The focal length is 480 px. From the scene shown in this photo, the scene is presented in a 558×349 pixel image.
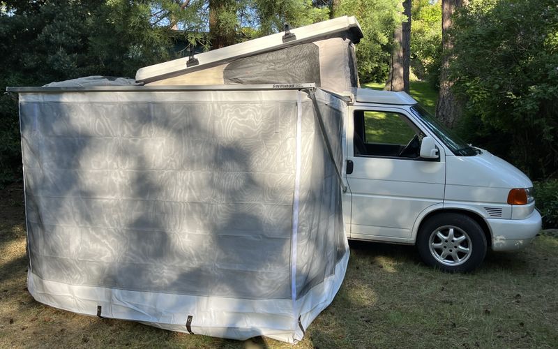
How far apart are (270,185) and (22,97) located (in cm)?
248

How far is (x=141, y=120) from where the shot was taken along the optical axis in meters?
4.15

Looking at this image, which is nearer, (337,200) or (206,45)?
(337,200)

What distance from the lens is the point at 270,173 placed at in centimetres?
397

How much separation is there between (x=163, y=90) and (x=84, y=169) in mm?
1051

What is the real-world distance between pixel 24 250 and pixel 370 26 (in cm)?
660

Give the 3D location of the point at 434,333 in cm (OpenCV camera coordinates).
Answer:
(141, 144, 432)

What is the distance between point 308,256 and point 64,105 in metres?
2.56

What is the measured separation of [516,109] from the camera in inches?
328

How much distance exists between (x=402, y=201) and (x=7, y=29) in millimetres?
8603

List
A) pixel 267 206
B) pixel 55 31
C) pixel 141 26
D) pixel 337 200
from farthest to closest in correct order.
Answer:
pixel 55 31, pixel 141 26, pixel 337 200, pixel 267 206

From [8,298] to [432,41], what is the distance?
56.1 ft

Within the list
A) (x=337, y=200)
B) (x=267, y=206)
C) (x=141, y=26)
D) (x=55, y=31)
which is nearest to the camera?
(x=267, y=206)

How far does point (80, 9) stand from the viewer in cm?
1005

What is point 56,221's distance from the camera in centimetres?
437

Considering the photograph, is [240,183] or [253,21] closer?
[240,183]

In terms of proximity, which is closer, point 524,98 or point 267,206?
point 267,206

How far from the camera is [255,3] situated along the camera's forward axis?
8.05 metres

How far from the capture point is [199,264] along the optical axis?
4.11 metres

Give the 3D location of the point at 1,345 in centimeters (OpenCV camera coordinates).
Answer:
(-233, 143, 400)

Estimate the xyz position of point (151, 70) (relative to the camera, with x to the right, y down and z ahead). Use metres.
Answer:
(-1.57, -1.27, 5.86)

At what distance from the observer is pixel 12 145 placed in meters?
9.64

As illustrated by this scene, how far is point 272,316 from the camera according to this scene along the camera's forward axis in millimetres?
4000
